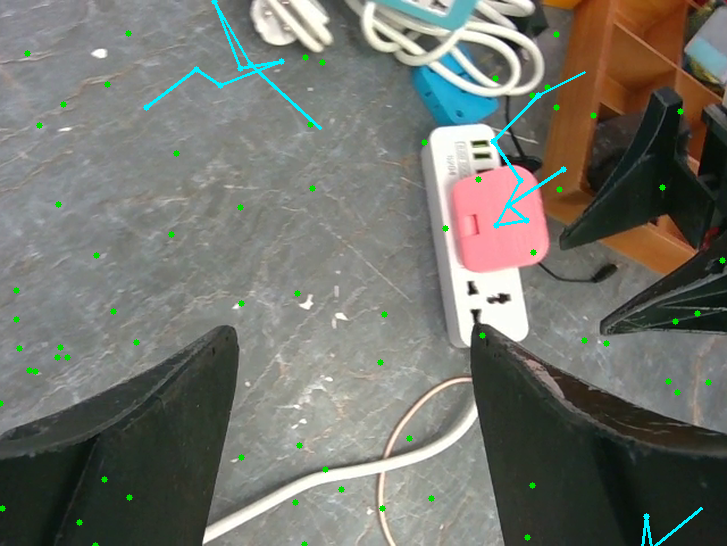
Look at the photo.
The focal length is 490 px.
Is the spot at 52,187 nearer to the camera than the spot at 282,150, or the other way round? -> the spot at 52,187
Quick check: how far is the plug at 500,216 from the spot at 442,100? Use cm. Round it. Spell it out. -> twelve centimetres
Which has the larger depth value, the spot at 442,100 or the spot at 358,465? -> the spot at 442,100
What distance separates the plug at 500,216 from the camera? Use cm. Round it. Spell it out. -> thirty-two centimetres
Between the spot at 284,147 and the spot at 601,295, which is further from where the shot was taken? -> the spot at 601,295
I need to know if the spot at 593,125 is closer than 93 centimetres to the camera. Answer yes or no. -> yes
